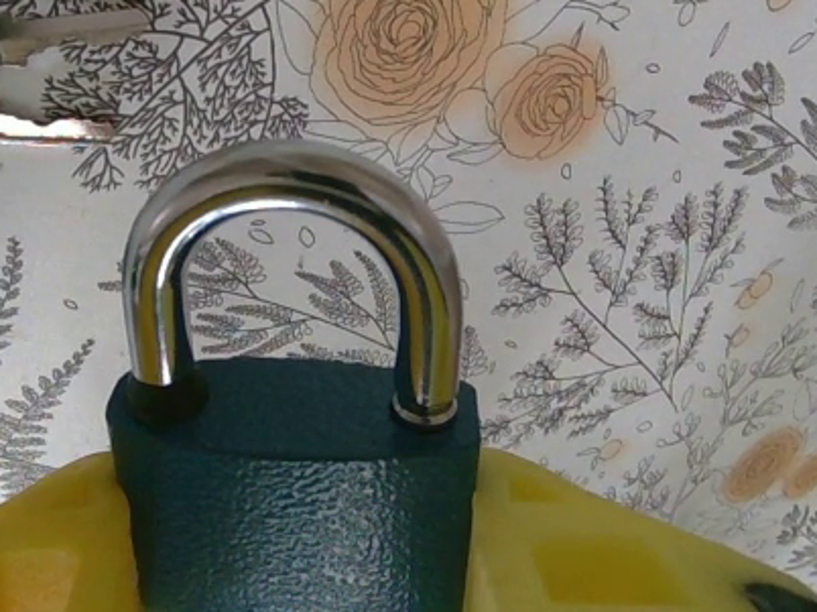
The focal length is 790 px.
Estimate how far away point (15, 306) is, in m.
0.148
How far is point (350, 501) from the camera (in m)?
0.079
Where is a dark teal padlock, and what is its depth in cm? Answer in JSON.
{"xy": [301, 499], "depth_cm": 7.9}
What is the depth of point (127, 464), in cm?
8.3
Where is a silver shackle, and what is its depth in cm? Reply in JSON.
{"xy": [257, 177], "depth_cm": 7.2}
